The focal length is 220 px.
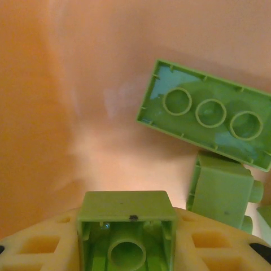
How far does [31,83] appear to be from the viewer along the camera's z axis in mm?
108

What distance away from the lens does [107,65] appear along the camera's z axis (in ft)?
0.392

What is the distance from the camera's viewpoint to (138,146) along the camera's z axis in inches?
4.83

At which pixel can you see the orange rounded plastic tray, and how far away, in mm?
(54, 85), 120 mm

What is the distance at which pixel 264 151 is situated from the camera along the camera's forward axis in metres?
0.100

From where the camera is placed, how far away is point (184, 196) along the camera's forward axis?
0.399 feet

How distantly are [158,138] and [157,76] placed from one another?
33 millimetres

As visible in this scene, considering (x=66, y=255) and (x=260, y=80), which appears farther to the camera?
(x=260, y=80)

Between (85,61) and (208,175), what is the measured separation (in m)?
0.086

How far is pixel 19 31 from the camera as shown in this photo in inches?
4.11

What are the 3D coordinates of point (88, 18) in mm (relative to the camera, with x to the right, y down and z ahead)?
(-25, -63, 117)

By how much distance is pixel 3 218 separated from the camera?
0.270 feet

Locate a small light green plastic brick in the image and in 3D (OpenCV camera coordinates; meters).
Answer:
[127,226], at (-0.003, 0.031, 0.076)

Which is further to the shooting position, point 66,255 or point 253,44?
point 253,44

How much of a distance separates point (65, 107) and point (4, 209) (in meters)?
0.061

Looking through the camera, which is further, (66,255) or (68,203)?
(68,203)

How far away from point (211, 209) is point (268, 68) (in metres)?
0.070

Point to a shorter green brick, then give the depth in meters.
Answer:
(223, 192), 0.086 meters

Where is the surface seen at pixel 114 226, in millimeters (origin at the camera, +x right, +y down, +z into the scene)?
(-7, 32, 77)

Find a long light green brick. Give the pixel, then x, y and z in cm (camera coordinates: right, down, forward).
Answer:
(217, 113), at (3.7, -1.0, 10.1)

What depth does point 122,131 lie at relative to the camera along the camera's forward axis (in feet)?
0.404
